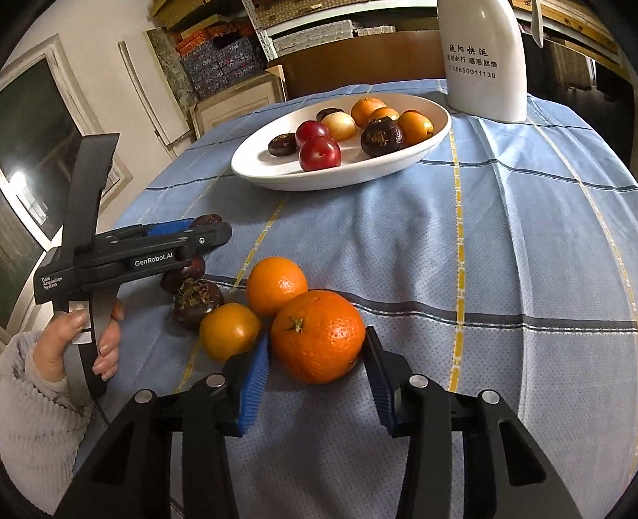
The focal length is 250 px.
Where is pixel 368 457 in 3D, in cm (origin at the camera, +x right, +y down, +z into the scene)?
(2.3, 8.8, 8.5)

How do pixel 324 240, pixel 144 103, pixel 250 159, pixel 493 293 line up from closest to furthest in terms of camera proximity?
1. pixel 493 293
2. pixel 324 240
3. pixel 250 159
4. pixel 144 103

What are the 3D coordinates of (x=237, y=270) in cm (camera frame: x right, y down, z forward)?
(-6.5, 0.8, 19.4)

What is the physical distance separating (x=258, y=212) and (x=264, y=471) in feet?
0.706

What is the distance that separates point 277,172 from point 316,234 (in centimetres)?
11.5

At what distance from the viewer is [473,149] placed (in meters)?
0.217

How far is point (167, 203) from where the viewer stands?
1.172 ft

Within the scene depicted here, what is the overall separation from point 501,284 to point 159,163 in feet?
5.203

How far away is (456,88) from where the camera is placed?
0.902 ft

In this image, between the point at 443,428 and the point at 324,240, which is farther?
the point at 324,240

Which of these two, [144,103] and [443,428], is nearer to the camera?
[443,428]

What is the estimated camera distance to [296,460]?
0.092m

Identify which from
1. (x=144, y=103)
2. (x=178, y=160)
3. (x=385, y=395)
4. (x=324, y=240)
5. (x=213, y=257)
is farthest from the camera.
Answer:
(x=144, y=103)

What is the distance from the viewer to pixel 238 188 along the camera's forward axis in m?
0.293

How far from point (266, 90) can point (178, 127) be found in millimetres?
634

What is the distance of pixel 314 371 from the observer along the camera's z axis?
0.098 meters

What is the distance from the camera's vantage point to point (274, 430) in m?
0.105

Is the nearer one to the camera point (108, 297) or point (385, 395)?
point (385, 395)

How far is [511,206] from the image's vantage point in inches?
6.09

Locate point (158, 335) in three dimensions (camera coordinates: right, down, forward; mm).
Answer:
(-134, 62, 171)

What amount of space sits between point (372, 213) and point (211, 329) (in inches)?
5.52

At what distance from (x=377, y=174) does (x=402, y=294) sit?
103mm

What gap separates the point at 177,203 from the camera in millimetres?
337
